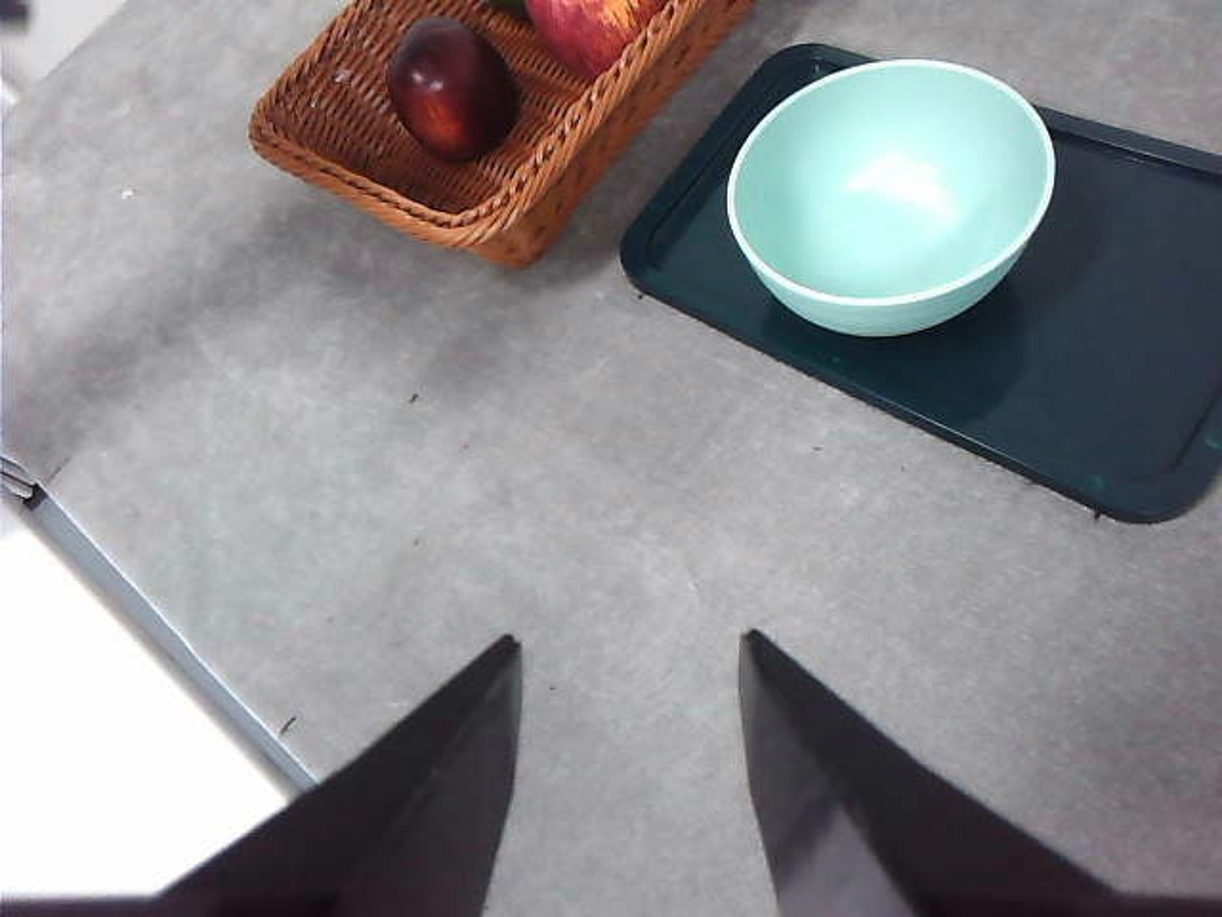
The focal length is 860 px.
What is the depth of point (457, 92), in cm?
43.1
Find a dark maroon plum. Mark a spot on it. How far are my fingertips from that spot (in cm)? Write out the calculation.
Where the fingertips would meet: at (633, 662), depth ~ 12.3 cm
Dark maroon plum: at (453, 90), depth ~ 43.0 cm
Forward = object depth - fingertip depth = 43.0 - 12.3 = 30.7 cm
Right of the fingertips ~ -8.7 cm
Down from the fingertips ~ -21.1 cm
Distance = sqrt(forward**2 + right**2 + down**2) = sqrt(30.7**2 + (-8.7)**2 + (-21.1)**2) = 38.3 cm
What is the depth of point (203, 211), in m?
0.53
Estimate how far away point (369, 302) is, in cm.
46.1
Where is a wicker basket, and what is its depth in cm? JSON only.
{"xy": [373, 161], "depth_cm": 49.7}
